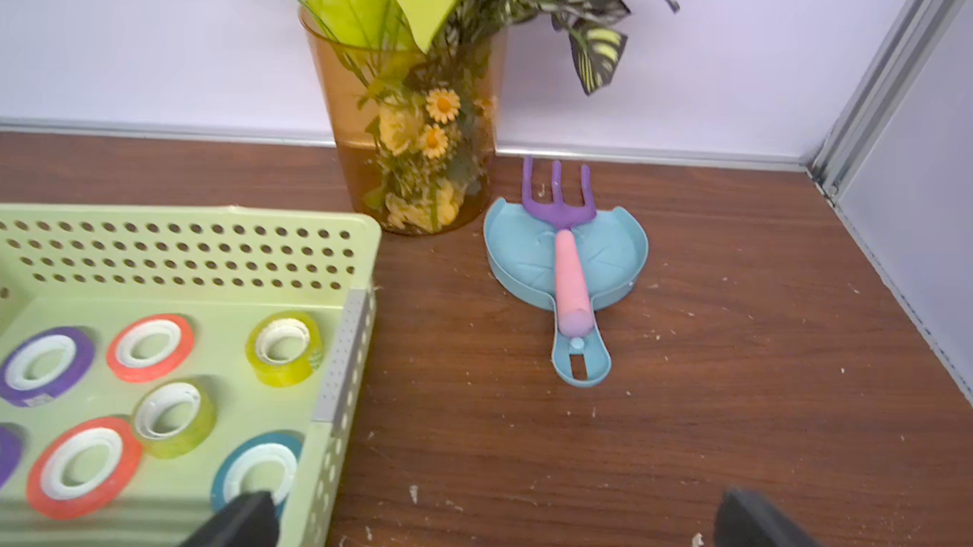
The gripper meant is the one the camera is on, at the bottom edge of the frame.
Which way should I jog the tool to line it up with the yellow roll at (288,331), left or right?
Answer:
Left
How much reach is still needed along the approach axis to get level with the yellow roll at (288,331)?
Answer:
23 centimeters
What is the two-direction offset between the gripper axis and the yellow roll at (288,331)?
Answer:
15 centimeters to the left, 12 centimeters down
